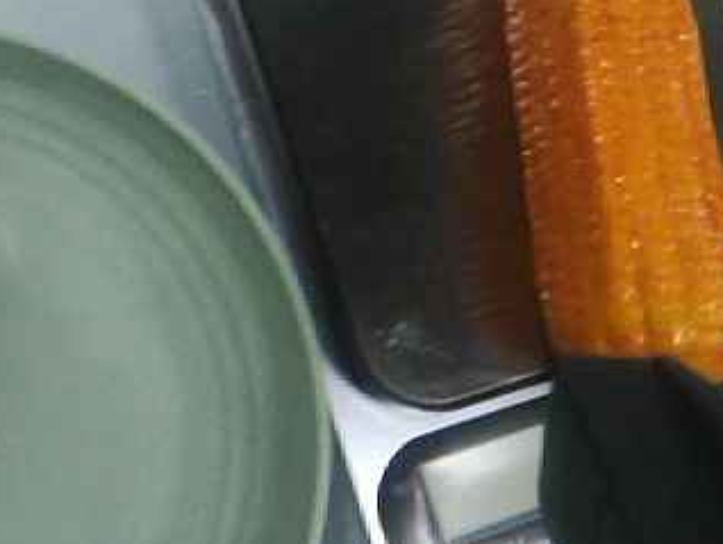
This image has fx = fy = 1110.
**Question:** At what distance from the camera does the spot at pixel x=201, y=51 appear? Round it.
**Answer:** 30 centimetres

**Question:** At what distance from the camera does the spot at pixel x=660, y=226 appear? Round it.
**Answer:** 25 centimetres

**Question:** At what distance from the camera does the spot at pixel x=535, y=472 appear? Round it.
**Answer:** 29 centimetres

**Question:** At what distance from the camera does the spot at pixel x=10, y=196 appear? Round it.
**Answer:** 27 centimetres

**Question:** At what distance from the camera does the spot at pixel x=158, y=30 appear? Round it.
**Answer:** 30 centimetres

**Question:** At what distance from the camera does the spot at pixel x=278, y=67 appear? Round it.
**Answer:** 27 centimetres

